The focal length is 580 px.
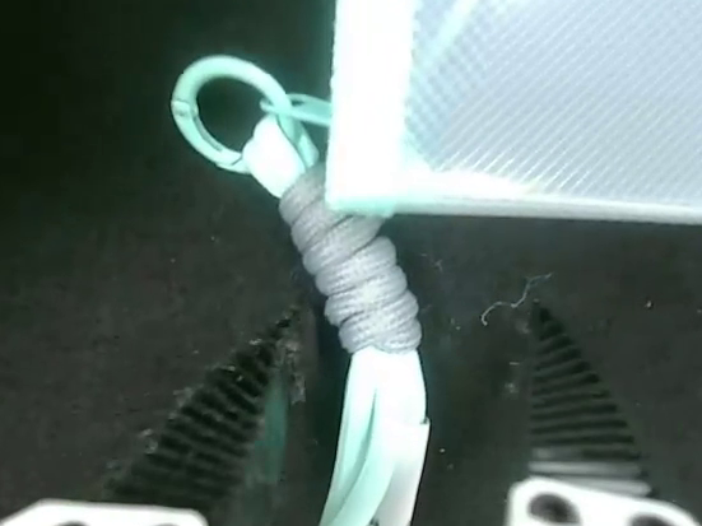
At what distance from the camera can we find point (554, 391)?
101 millimetres

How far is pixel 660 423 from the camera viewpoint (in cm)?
14.1

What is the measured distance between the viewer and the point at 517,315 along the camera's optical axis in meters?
0.13

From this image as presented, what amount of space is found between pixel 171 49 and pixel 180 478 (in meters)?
0.08

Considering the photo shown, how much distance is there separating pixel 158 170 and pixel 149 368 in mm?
45

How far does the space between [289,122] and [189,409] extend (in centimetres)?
5.4

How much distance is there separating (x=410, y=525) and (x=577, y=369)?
0.222 ft

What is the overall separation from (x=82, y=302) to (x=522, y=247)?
95 millimetres

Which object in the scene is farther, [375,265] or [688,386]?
[688,386]

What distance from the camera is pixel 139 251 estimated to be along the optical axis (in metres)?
0.12

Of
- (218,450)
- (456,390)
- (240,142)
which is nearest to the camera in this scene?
(218,450)

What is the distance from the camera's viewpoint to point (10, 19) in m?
0.11

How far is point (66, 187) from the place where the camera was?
0.12 m

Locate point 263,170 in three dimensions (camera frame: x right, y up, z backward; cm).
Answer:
(-1.6, 1.7, -10.5)

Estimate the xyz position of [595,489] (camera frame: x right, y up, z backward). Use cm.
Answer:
(3.4, -3.2, -8.2)

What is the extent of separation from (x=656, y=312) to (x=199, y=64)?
0.367ft

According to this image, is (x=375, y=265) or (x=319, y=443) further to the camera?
(x=319, y=443)

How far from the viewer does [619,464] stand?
86mm

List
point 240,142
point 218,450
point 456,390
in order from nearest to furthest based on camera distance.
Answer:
point 218,450 < point 240,142 < point 456,390

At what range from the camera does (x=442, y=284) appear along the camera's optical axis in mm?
127

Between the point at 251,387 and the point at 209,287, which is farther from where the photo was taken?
the point at 209,287

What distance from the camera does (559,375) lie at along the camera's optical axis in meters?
0.10

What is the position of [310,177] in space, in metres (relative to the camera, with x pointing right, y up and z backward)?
(-0.007, 0.016, -0.105)
